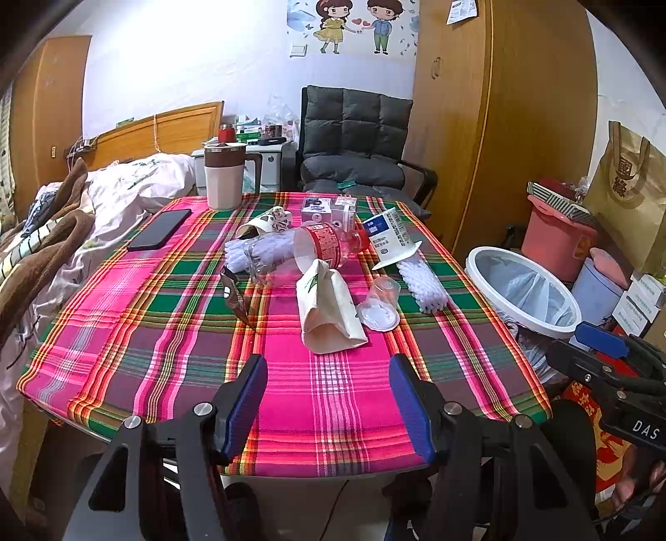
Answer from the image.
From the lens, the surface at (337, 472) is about 12.9 centimetres away.
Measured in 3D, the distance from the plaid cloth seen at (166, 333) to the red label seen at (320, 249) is 18.1 centimetres.
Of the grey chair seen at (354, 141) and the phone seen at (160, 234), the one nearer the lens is the phone.
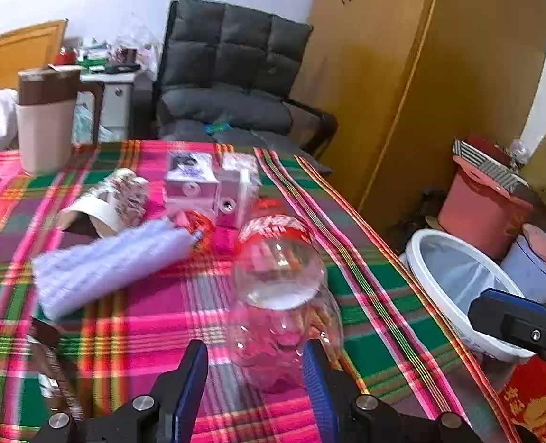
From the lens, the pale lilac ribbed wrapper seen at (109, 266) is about 15.5 centimetres away.
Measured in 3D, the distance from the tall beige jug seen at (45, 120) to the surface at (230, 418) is 35.2 centimetres.
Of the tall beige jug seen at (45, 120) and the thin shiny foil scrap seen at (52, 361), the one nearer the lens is the thin shiny foil scrap.
